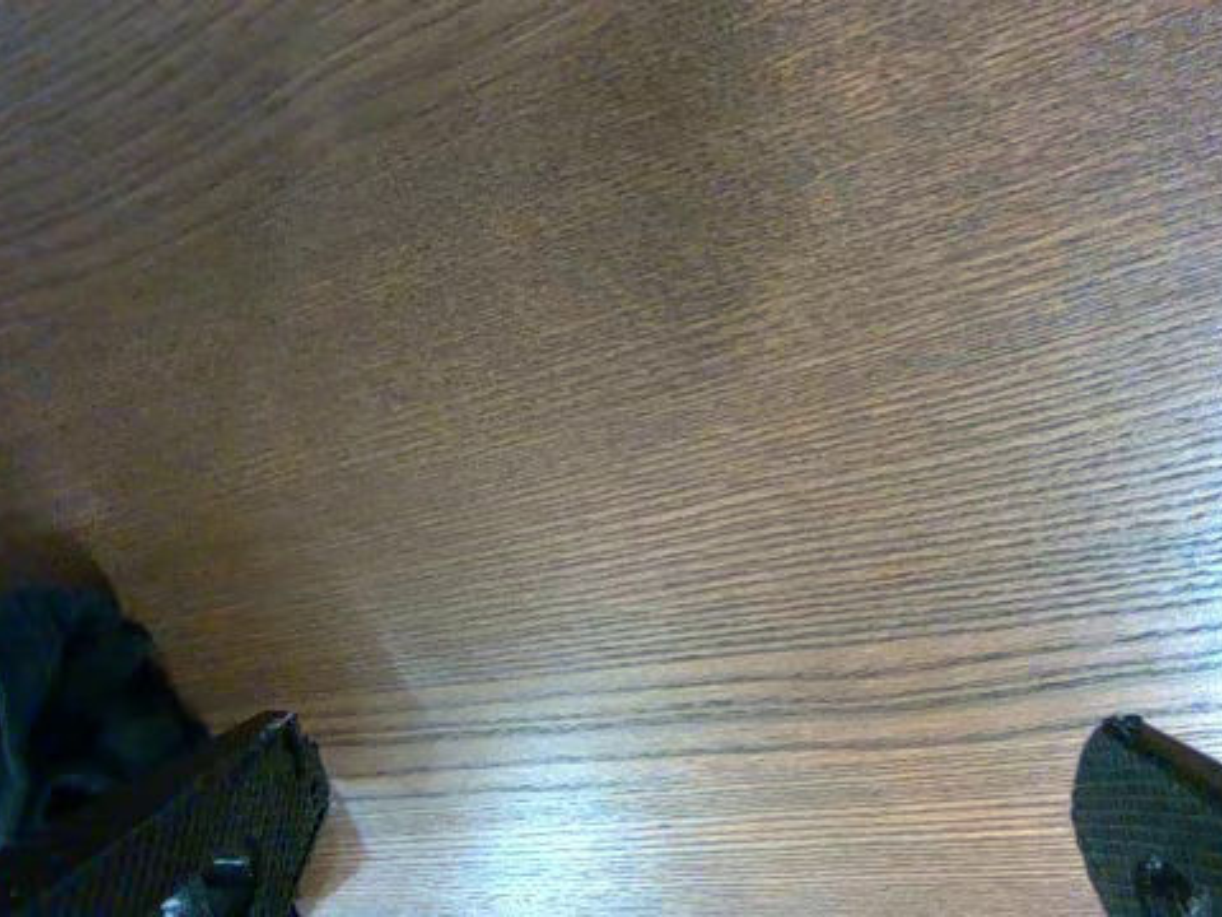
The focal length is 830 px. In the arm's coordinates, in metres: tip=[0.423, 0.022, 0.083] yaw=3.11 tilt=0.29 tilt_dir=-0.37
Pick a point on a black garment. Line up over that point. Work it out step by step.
Black garment: at (36, 714)
Where the gripper would land: (813, 486)
Error right in the image ~ -0.191 m
Error up in the image ~ -0.069 m
Image right, in the arm's axes = (cos(yaw), sin(yaw)) = (cos(3.11), sin(3.11)) = (-1.000, 0.032)
Image up, in the arm's axes = (-sin(yaw), cos(yaw)) = (-0.032, -1.000)
Move = error right * image right + error up * image up = -0.191 * (-1.000, 0.032) + (-0.069) * (-0.032, -1.000) = (0.193, 0.063) m
Goal = tip + move = (0.423, 0.022) + (0.193, 0.063) = (0.616, 0.085) m
Distance to move = sqrt(0.193**2 + 0.063**2) = 0.203 m
Lined up already (within 0.02 m)? 0.203 >= 0.02, so no
